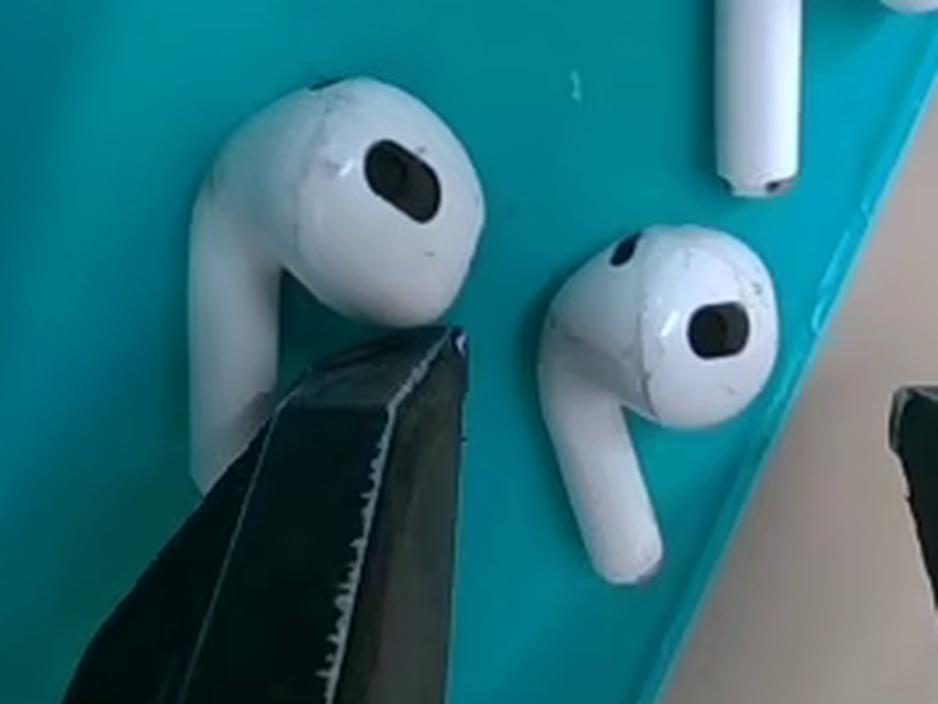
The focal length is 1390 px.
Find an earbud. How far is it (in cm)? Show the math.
Location: (663, 320)
Endpoints: (568, 495), (721, 236)
Size in the image = √((721 − 568)² + (495 − 236)²) = 301 px
Real size ≈ 2.4 cm
Depth = focal length × real size ÷ size in the image = 1390 × 2.4 ÷ 301 = 11.1 cm
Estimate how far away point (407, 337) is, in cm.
9.8
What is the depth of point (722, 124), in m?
0.11
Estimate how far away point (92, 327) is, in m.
0.09
